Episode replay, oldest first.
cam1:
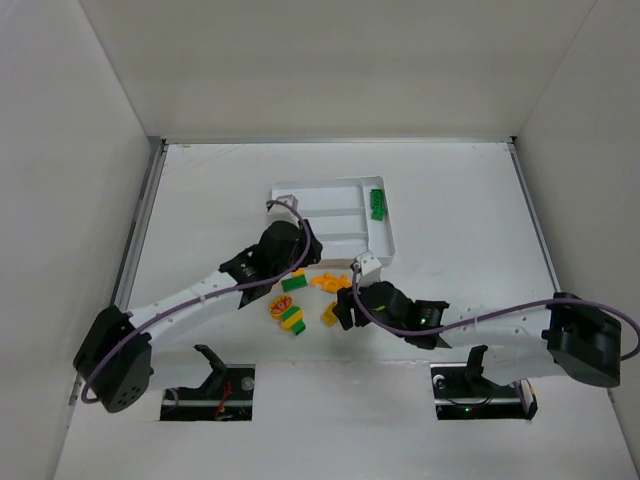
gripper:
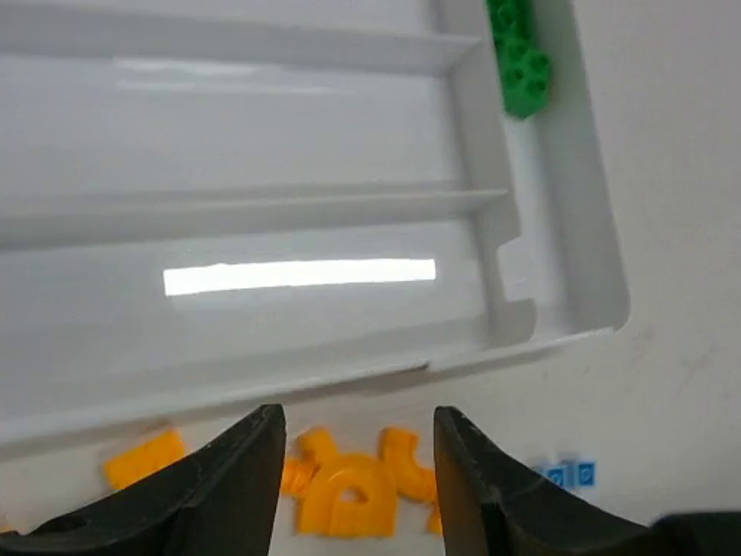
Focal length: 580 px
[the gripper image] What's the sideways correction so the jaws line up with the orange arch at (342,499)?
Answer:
Left: 1.7 centimetres
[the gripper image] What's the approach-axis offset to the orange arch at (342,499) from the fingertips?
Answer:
4.1 centimetres
